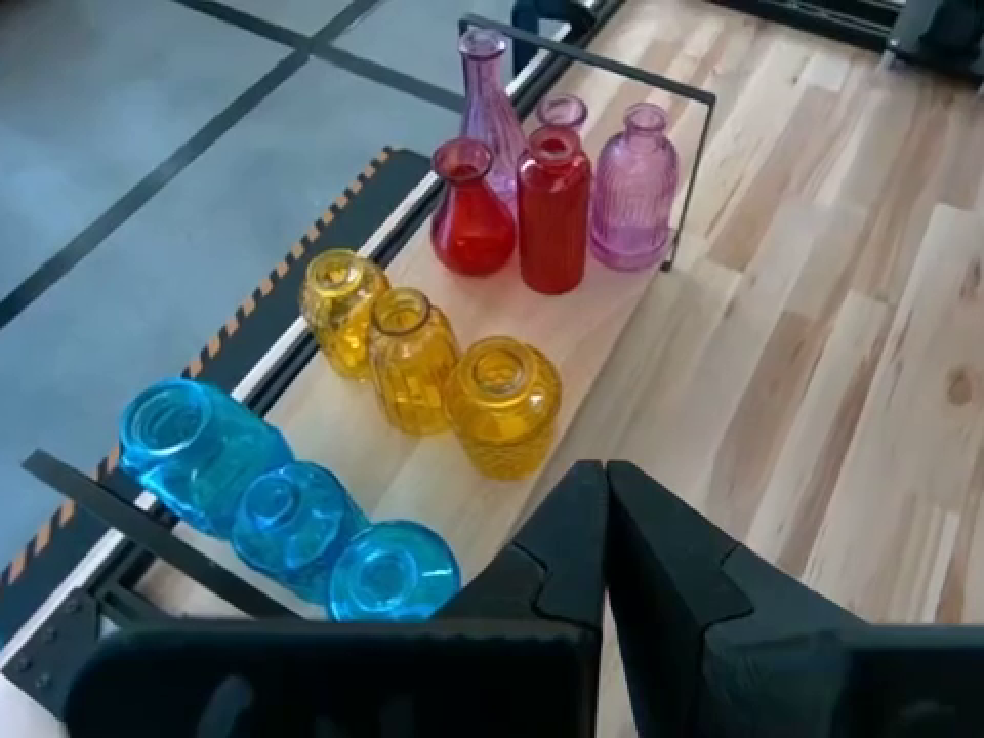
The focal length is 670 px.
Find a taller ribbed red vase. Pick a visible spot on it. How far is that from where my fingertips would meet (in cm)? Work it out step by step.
Where the fingertips would meet: pixel (610, 490), depth ≈ 11.0 cm
Taller ribbed red vase: pixel (552, 167), depth ≈ 43.6 cm
Ahead = object depth − fingertip depth = 43.6 − 11.0 = 32.6 cm
Right of the fingertips ≈ -0.8 cm
Down from the fingertips ≈ -15.5 cm
Straight-line distance = √(ahead² + right² + down²) = √(32.6² + (-0.8)² + (-15.5)²) = 36.1 cm
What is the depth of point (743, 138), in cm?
68.4
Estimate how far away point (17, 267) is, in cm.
168.5
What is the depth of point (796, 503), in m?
0.489
